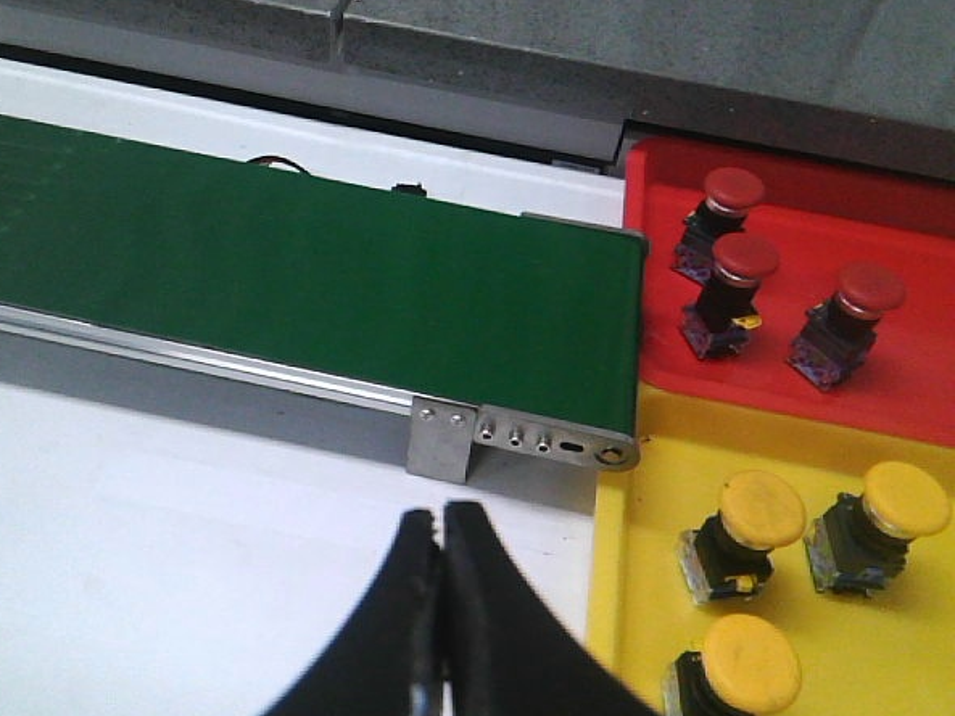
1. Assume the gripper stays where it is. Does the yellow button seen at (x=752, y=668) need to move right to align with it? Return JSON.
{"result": false}
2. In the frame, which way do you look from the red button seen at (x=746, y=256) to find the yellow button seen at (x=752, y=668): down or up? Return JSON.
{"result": "down"}
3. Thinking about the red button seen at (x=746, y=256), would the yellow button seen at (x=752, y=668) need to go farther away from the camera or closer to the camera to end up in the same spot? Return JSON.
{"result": "farther"}
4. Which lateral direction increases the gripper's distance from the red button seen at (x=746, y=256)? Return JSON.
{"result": "left"}
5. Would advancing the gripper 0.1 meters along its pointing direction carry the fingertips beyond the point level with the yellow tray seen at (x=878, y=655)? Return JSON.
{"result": false}
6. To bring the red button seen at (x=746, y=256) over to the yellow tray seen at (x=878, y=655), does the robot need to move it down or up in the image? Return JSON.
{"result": "down"}
